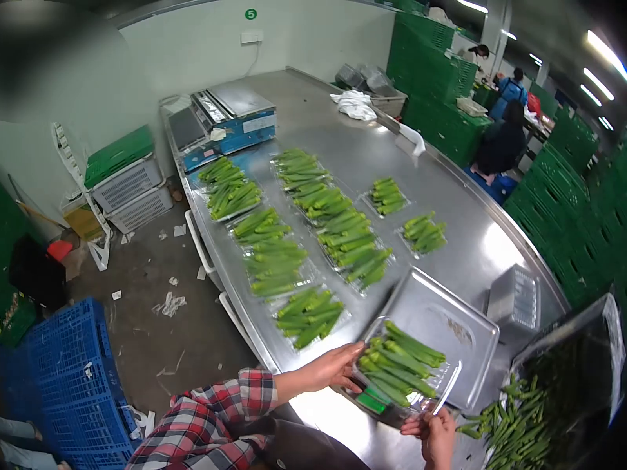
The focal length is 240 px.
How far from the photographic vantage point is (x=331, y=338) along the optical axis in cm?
54.0

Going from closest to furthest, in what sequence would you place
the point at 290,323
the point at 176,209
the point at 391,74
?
the point at 290,323 → the point at 176,209 → the point at 391,74

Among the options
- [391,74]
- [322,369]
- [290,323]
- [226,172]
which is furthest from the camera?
[391,74]

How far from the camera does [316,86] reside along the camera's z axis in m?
1.36

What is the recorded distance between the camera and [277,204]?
0.83m

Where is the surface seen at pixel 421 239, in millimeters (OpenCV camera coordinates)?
(335, 14, 699)

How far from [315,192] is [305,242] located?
6.69 inches

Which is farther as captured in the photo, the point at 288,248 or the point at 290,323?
the point at 288,248

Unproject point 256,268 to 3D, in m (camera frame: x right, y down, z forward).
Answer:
(-0.140, 0.082, 0.579)

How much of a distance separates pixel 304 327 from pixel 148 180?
4.988 feet

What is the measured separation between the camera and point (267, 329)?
54.6cm

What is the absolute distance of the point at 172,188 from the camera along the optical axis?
1.73 m

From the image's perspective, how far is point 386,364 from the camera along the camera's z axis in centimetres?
34.3

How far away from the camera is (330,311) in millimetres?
565

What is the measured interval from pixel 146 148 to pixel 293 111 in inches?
43.55

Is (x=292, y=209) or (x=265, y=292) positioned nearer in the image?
(x=265, y=292)

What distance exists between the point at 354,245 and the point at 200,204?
1.694 ft

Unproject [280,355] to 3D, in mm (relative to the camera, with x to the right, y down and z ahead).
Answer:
(-72, 281, 511)

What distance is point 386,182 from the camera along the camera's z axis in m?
0.83

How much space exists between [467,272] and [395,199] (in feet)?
1.18

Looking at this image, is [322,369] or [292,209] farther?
[292,209]

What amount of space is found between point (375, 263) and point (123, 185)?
1.64 m

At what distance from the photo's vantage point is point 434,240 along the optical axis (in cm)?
70.8
